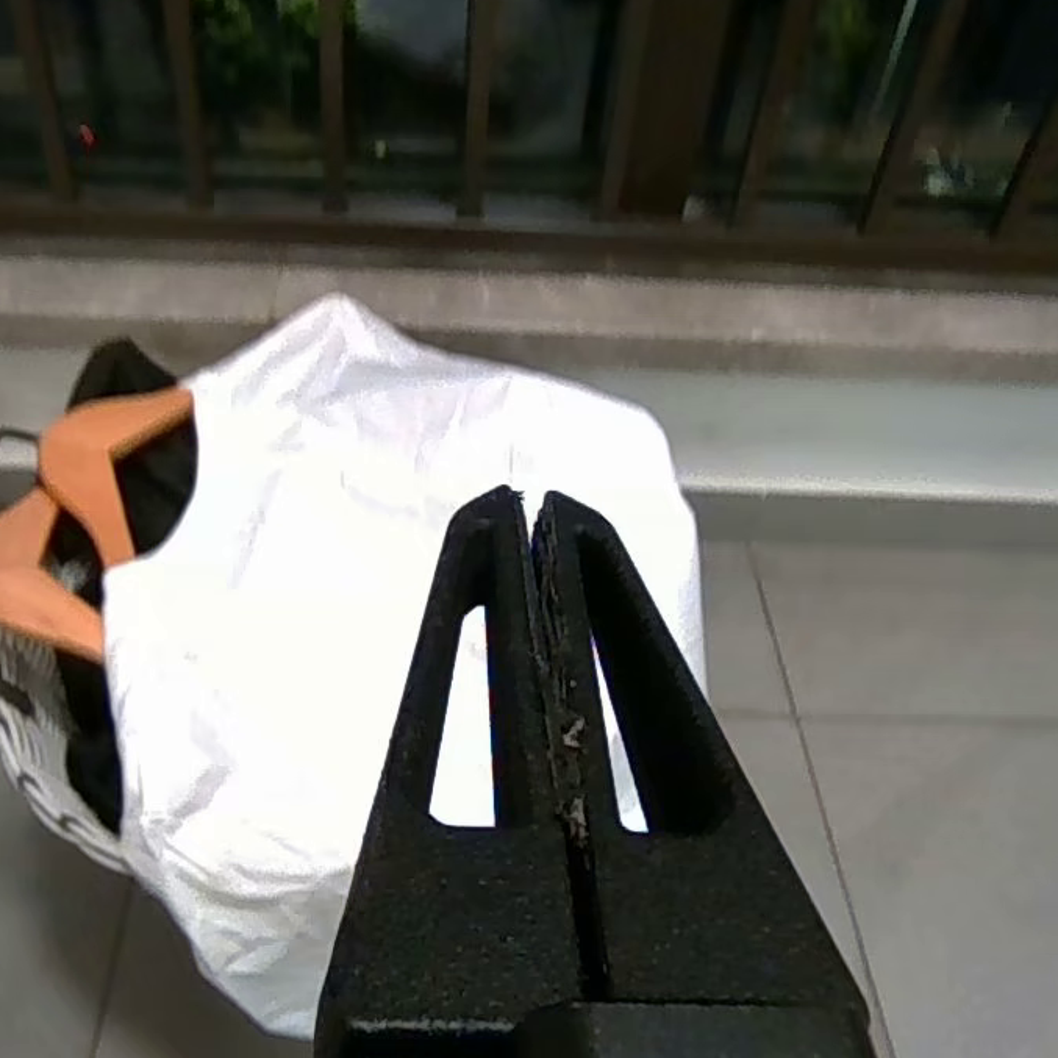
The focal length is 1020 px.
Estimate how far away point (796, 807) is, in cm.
88.6
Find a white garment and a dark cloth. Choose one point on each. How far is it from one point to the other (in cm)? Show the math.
White garment: at (366, 428), depth ≈ 65.5 cm
Dark cloth: at (158, 471), depth ≈ 65.7 cm
Difference across the image ≈ 13.7 cm
Depth difference = 65.7 - 65.5 = 0.2 cm
Total distance = sqrt(difference across the image^2 + depth difference^2) = sqrt(13.7^2 + 0.2^2) = 13.7 cm
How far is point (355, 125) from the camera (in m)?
0.906
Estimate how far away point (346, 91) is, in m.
0.882
